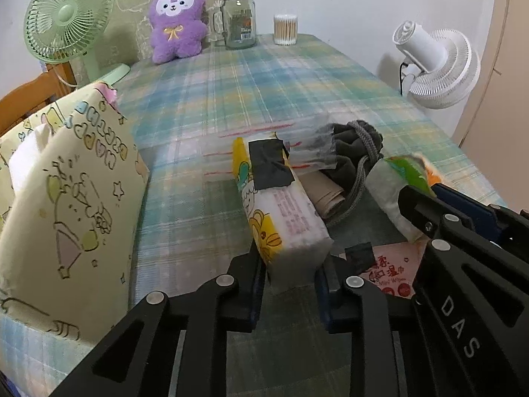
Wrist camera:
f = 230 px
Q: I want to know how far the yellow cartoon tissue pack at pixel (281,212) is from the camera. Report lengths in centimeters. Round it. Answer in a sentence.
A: Along the camera's viewing axis, the yellow cartoon tissue pack at pixel (281,212) is 9 cm out.
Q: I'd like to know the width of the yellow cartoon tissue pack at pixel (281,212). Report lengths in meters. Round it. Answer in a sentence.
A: Side to side, the width of the yellow cartoon tissue pack at pixel (281,212) is about 0.03 m.
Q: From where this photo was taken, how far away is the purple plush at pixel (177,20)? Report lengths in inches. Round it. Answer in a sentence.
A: Measured from the camera, the purple plush at pixel (177,20) is 15 in away.
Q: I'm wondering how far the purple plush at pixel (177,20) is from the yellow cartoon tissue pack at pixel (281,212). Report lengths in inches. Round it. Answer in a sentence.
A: The straight-line distance between the yellow cartoon tissue pack at pixel (281,212) and the purple plush at pixel (177,20) is 20 in.
